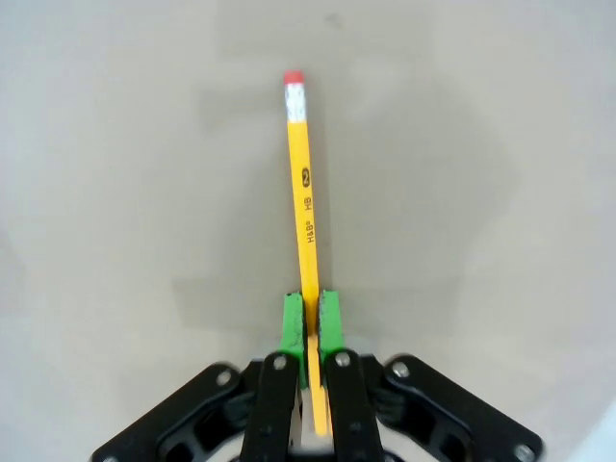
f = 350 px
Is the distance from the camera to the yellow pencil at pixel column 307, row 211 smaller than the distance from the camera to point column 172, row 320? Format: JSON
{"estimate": true}

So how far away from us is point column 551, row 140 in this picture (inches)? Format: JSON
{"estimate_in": 4.9}

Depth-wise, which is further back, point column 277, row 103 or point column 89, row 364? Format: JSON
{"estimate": "point column 89, row 364"}

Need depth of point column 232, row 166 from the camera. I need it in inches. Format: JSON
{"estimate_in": 5.1}

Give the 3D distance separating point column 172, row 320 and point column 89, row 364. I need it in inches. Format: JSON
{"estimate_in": 3.0}

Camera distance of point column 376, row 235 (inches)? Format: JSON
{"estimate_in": 5.6}

